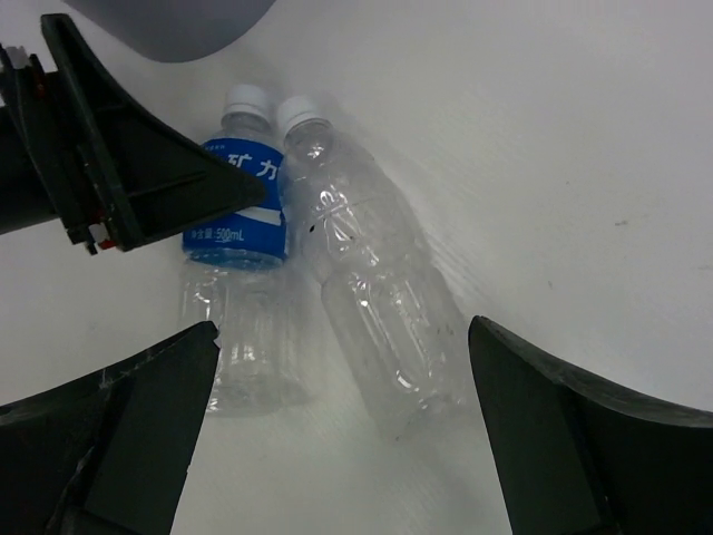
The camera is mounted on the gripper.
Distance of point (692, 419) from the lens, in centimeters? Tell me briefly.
Point (692, 419) appears at a camera distance of 6.4 centimeters.
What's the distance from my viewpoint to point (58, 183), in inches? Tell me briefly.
From the viewpoint of this photo, point (58, 183) is 7.7 inches away.
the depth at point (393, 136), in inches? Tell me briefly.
In camera coordinates, point (393, 136) has a depth of 11.7 inches.
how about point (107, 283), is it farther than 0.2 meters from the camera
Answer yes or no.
yes
